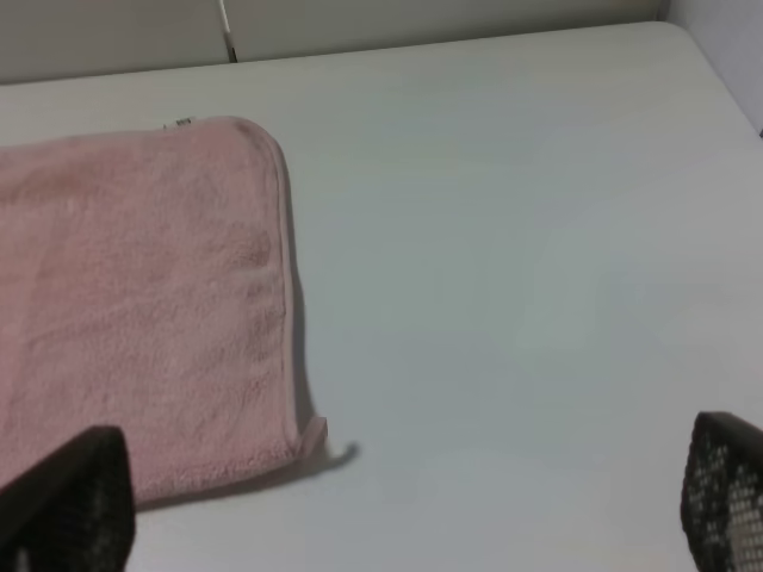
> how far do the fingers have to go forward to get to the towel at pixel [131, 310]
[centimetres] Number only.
31.5
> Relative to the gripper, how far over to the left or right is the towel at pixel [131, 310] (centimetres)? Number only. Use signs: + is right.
-15.8
